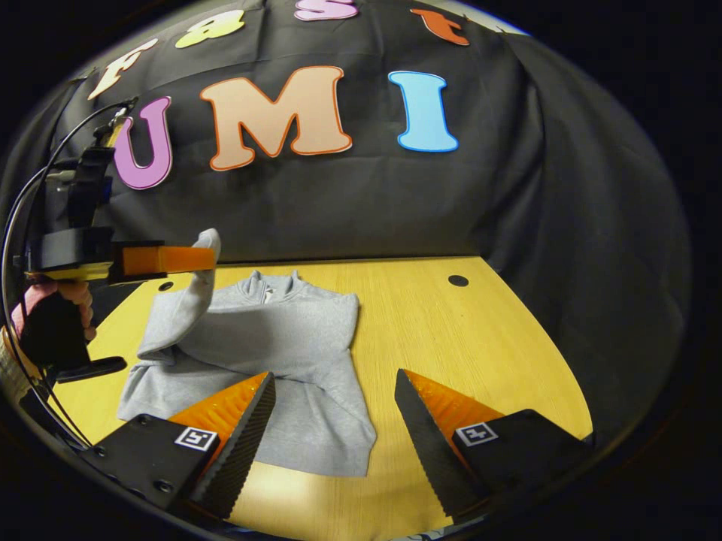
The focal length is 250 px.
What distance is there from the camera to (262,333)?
1.227 ft

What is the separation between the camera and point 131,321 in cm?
39.0

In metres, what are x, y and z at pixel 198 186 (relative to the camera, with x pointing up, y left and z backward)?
(0.273, 0.445, -0.522)

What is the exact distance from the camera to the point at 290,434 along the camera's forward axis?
0.767ft

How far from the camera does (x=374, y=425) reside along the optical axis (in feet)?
0.841

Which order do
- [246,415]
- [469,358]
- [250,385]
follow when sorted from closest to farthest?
[246,415]
[250,385]
[469,358]

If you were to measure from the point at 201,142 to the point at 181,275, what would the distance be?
46.1 cm

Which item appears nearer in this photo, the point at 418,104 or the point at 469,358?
the point at 469,358

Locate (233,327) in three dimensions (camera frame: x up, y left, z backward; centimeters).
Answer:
(-11.6, 22.7, -37.8)

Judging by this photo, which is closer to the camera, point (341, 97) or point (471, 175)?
point (341, 97)

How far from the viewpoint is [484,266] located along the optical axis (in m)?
0.637

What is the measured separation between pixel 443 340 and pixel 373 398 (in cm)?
17.5

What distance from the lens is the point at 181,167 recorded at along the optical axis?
474 millimetres

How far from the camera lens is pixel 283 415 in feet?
0.849

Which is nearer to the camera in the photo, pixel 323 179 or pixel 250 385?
pixel 250 385

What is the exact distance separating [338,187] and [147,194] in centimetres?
59.5

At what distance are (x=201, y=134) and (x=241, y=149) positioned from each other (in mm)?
136

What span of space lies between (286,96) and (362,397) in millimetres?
743

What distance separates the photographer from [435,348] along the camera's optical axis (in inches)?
15.08

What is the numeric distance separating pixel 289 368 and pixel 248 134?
0.617 m

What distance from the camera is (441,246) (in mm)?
678

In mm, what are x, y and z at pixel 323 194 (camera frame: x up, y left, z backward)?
(220, 91, -584)

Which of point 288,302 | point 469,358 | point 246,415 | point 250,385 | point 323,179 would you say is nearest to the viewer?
point 246,415
